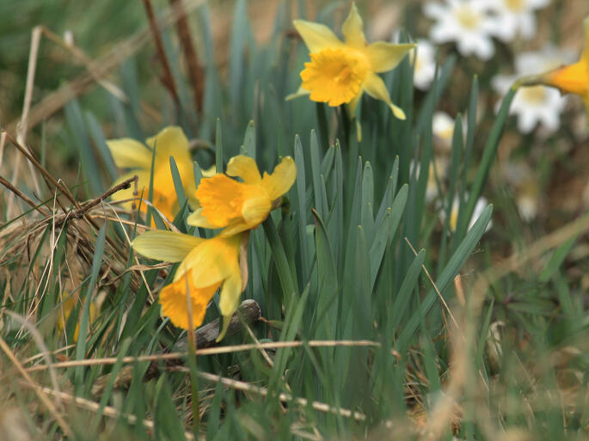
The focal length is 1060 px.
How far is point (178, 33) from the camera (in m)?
0.527
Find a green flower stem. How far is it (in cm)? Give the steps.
Location: (487, 156)
Edges: (459, 234), (518, 79)
Span in pixels = √((518 − 459)² + (234 − 79)²) = 166 px
Actual span ≈ 7.2 cm
Depth = focal length × actual span / span in pixels = 1060 × 7.2 / 166 = 46.0 cm
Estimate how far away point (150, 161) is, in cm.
45.8
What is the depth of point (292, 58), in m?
0.518
